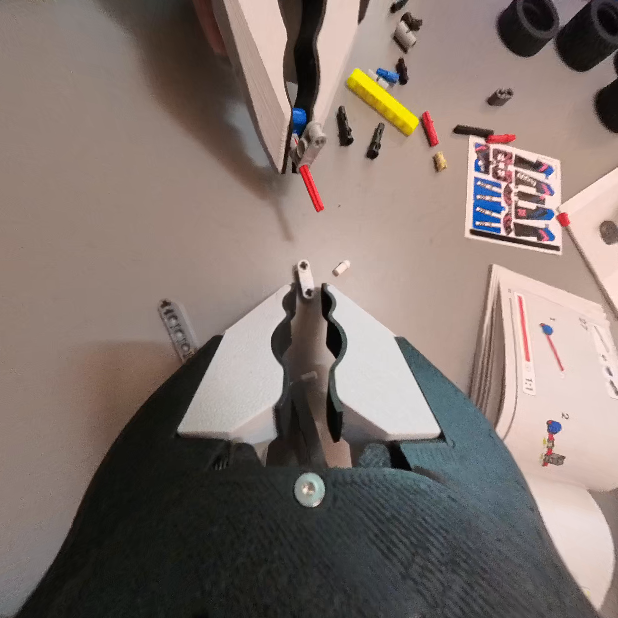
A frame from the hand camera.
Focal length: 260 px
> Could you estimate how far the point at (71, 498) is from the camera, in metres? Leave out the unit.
0.124
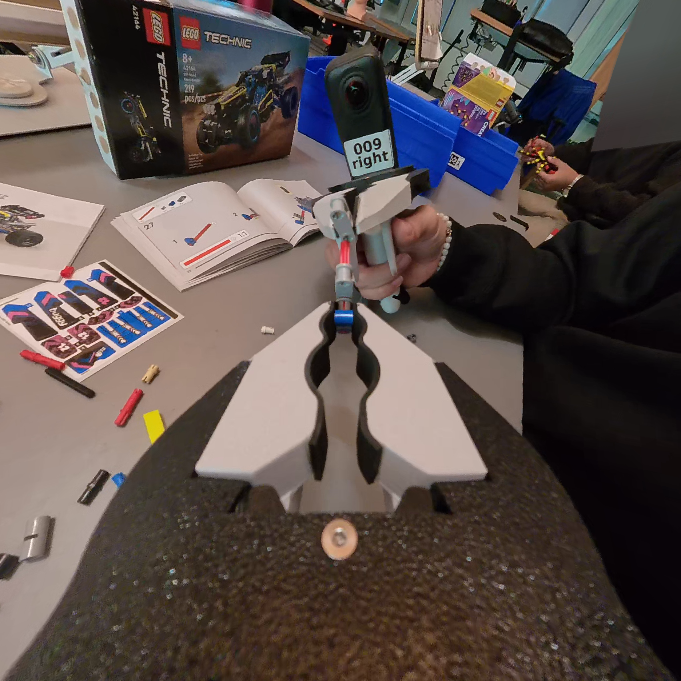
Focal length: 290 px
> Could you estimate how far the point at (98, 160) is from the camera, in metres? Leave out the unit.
0.315
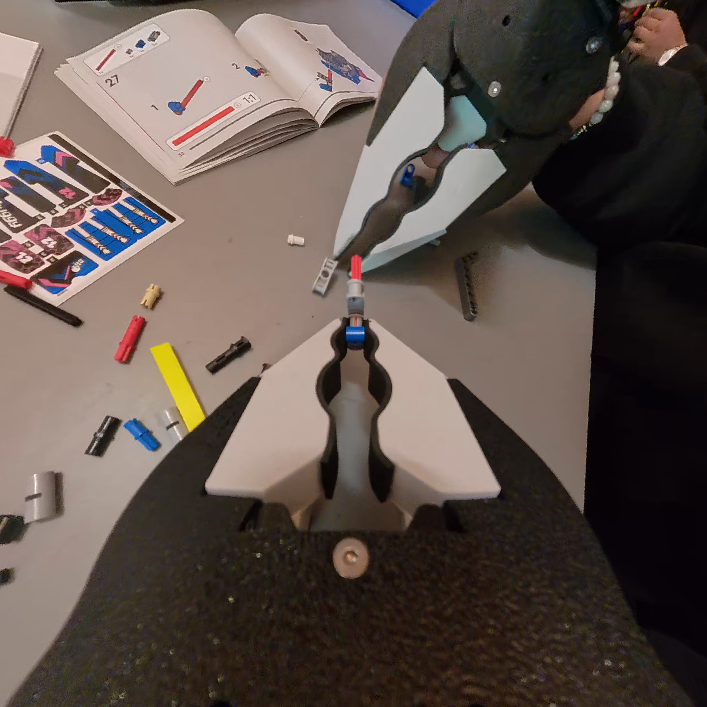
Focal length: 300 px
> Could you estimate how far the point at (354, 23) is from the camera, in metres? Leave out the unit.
0.340
